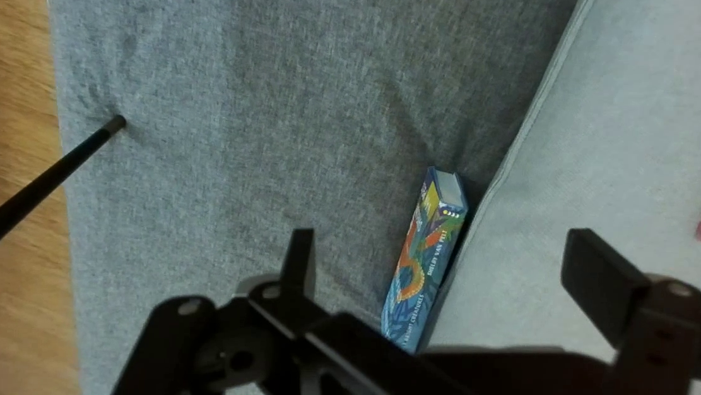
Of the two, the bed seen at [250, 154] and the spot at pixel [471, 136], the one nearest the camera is the spot at pixel [471, 136].
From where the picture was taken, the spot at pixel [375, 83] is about 22.6 inches away.
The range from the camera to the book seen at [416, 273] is 21.1 inches.
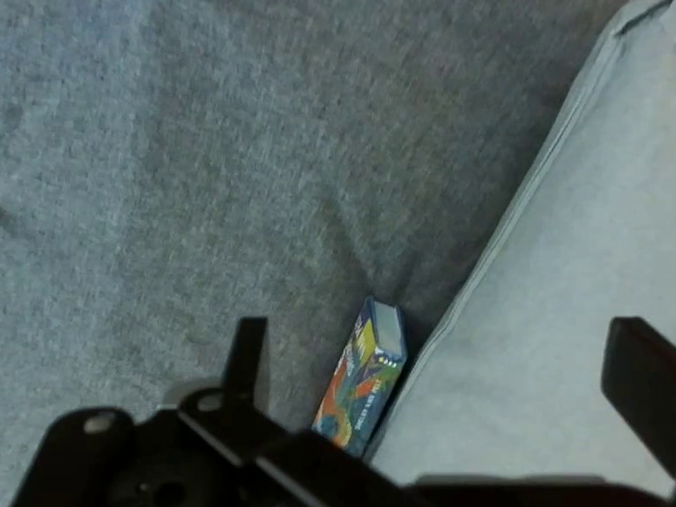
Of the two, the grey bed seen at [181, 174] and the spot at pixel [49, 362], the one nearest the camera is the grey bed seen at [181, 174].
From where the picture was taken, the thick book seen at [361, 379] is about 24.0 inches away.
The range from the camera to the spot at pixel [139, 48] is 25.0 inches.
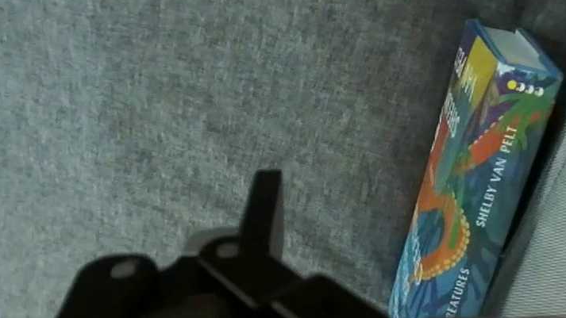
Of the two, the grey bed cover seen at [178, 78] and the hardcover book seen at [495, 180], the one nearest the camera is the hardcover book.
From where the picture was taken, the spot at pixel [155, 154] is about 20.6 inches away.
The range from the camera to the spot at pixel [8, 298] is 28.9 inches.
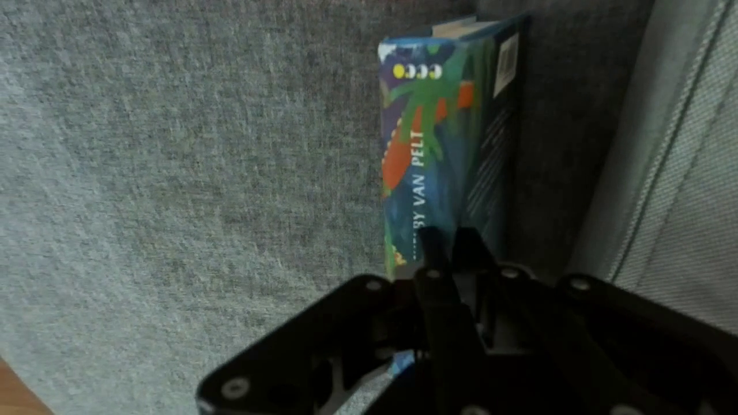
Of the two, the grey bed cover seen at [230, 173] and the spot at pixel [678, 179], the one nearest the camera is the spot at pixel [678, 179].
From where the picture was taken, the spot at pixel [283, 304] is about 14.8 inches away.
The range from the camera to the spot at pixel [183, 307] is 15.7 inches.
